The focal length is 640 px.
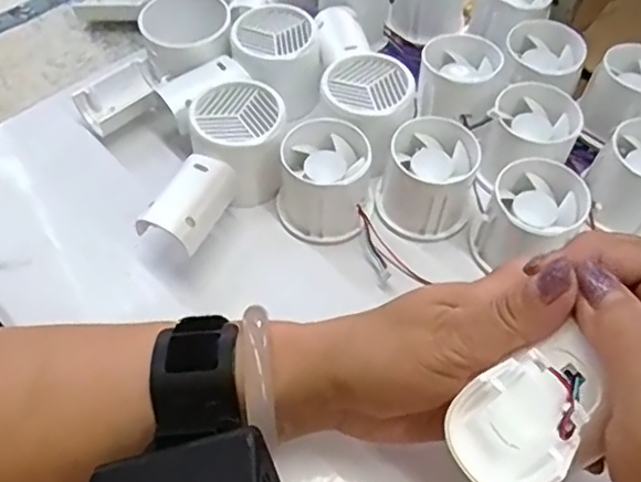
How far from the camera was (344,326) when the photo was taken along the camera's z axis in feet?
0.870

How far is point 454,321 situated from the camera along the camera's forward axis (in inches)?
9.54

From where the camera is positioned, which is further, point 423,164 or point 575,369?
point 423,164

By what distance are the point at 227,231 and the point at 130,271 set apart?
0.198 ft

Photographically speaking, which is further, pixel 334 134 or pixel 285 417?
pixel 334 134

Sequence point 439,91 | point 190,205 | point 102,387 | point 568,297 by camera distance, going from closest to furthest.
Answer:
point 568,297
point 102,387
point 190,205
point 439,91

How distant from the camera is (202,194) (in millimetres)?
352

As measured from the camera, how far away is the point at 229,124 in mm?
373

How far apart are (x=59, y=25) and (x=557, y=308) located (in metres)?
0.438

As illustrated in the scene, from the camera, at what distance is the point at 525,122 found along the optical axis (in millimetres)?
392

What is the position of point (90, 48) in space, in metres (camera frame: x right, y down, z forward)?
(-0.174, -0.145, 0.480)

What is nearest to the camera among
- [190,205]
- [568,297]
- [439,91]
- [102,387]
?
[568,297]

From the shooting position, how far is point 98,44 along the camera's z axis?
48.3 centimetres

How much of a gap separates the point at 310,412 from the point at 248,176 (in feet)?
0.522

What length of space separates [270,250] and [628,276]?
0.672 ft

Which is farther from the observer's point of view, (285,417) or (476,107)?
(476,107)

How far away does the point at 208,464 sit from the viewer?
0.239m

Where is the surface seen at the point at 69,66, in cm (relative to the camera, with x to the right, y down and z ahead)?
(-18.5, -12.8, 46.8)

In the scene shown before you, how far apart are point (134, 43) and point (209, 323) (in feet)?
0.964

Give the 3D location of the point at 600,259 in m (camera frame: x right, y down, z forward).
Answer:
(0.100, 0.006, 0.227)

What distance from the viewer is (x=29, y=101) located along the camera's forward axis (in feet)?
1.471

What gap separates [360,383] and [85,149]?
0.873 feet

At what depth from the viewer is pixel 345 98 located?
385 mm
